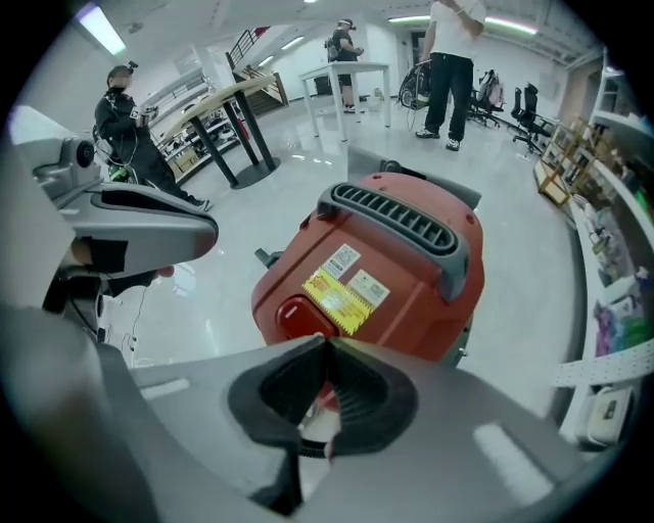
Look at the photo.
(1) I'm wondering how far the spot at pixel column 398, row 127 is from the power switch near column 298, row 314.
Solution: Approximately 232.9 cm.
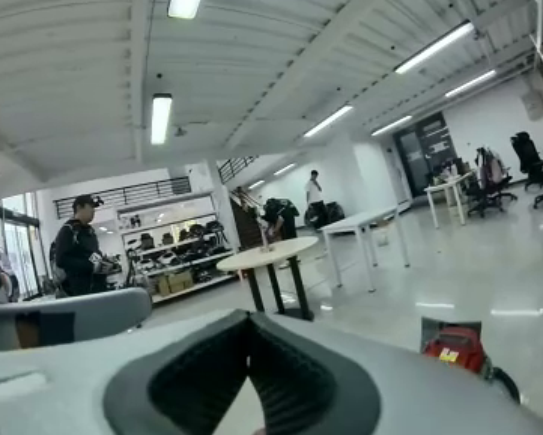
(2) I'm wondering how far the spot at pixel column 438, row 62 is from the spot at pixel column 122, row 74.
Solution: Approximately 503.2 cm.
